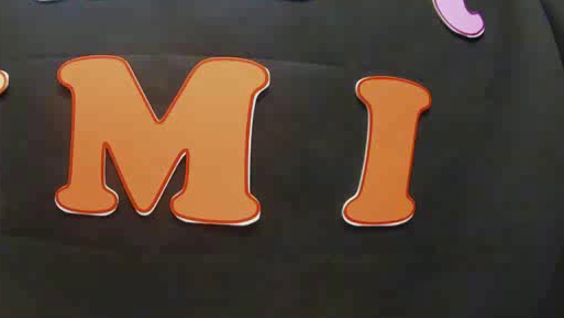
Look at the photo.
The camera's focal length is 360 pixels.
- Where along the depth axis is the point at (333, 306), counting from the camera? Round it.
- About 0.66 metres.
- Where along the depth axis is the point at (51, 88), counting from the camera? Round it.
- About 0.51 metres.
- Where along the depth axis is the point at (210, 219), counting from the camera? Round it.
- About 0.57 metres.
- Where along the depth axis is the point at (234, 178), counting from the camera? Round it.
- About 0.58 metres.
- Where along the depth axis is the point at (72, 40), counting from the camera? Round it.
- About 0.53 metres.
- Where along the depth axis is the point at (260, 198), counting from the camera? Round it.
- About 0.59 metres.
